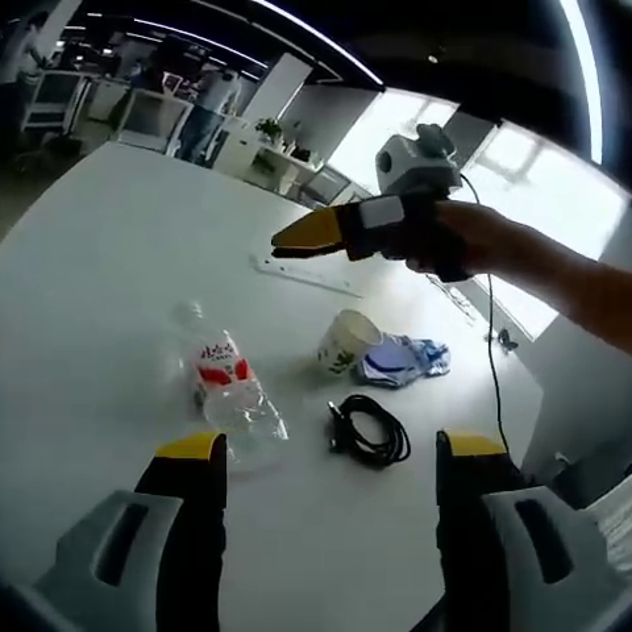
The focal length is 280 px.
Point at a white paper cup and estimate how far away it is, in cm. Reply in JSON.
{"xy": [352, 335], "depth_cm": 33.6}
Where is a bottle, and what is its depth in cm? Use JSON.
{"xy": [228, 394], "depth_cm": 20.6}
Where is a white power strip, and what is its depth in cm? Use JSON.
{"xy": [287, 269], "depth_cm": 55.5}
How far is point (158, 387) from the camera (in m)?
0.214
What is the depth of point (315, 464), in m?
0.252
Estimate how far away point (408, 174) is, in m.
0.216
